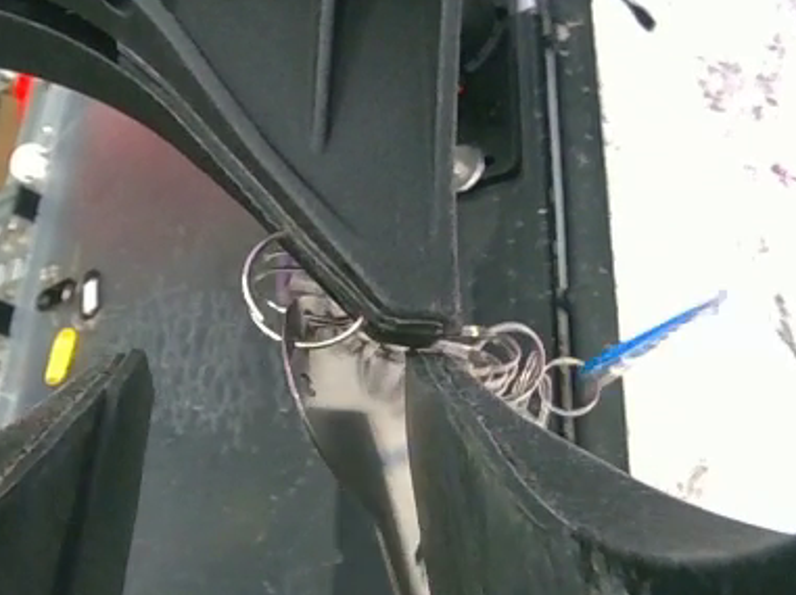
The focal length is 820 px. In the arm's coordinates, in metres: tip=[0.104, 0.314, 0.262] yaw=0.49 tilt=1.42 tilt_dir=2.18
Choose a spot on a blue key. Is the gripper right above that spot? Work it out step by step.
Blue key: at (657, 335)
Where the gripper would land: (683, 555)
Offset right in the picture ~ 0.010 m (measured parallel to the ground, though from here the point appears left of the landing spot)
Offset up in the picture ~ 0.092 m
Picture right, in the arm's axes = (cos(yaw), sin(yaw)) = (cos(0.49), sin(0.49)) = (0.882, 0.471)
Picture up, in the arm's axes = (-sin(yaw), cos(yaw)) = (-0.471, 0.882)
Move = offset right * picture right + offset up * picture up = 0.010 * (0.882, 0.471) + 0.092 * (-0.471, 0.882) = (-0.035, 0.086) m
Target = tip + move = (0.104, 0.314) + (-0.035, 0.086) = (0.069, 0.400) m
Distance to move = sqrt((-0.035)**2 + 0.086**2) = 0.093 m
Lined up (within 0.02 m)? 0.093 >= 0.02, so no
